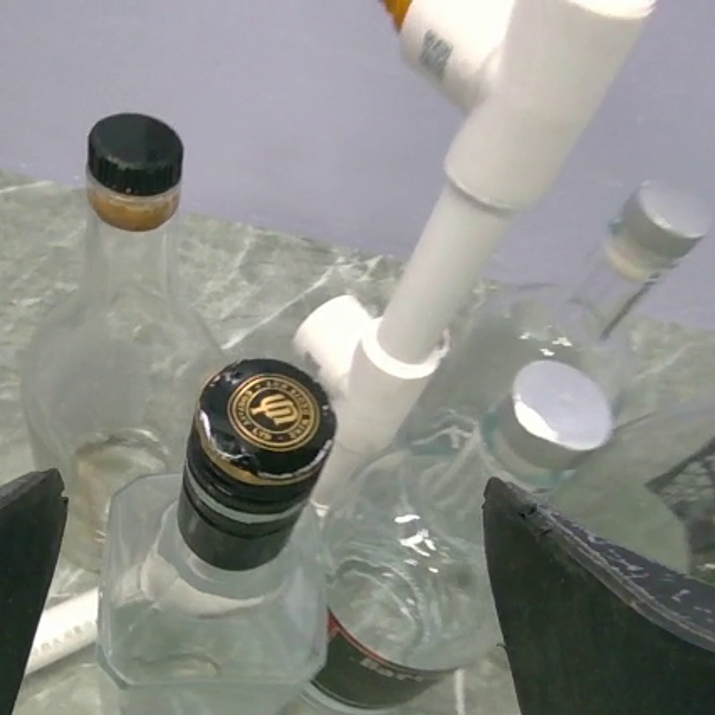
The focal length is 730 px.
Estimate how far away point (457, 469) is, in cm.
24.8
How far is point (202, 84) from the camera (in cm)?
49.3
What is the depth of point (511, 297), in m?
0.370
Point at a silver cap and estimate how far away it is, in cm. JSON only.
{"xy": [662, 222], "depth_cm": 28.5}
